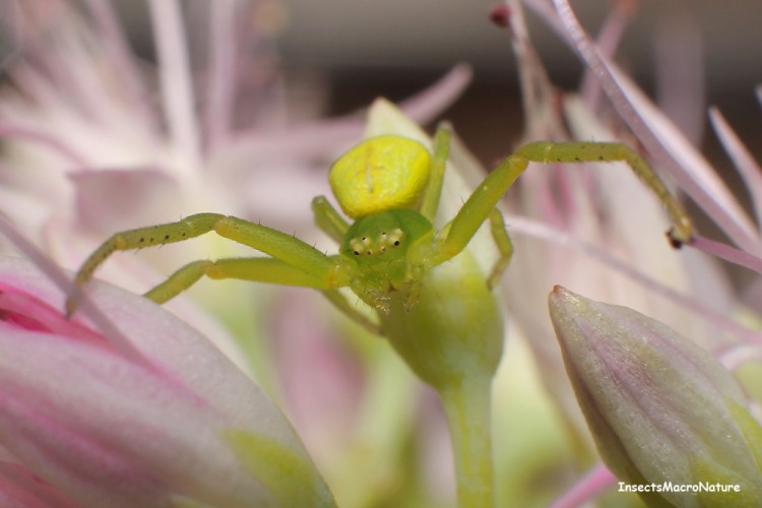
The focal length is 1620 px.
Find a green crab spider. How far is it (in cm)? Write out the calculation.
Location: (400, 265)
Endpoints: (101, 245), (685, 240)
Size in the image = √((685 - 101)² + (245 - 240)²) = 584 px
Real size ≈ 1.1 cm
Depth = focal length × real size / size in the image = 1620 × 1.1 / 584 = 3.1 cm
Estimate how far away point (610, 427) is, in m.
0.028
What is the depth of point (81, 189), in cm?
4.0
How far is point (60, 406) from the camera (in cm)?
2.7
